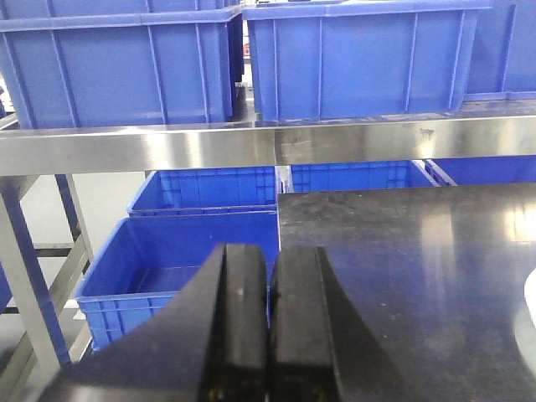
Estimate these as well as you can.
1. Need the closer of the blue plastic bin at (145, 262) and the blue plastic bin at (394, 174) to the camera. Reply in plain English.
The blue plastic bin at (145, 262), it seems.
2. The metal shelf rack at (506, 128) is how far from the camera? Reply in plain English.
The metal shelf rack at (506, 128) sits about 58.6 centimetres away.
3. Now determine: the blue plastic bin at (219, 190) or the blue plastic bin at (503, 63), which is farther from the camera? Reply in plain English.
The blue plastic bin at (219, 190) is further away.
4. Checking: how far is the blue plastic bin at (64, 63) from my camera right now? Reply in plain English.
Depth: 59.2 centimetres.
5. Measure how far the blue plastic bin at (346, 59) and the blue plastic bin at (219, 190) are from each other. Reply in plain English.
I get 84.3 centimetres.
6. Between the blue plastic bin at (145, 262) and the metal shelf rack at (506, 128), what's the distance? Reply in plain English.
Best guess: 88.4 centimetres.
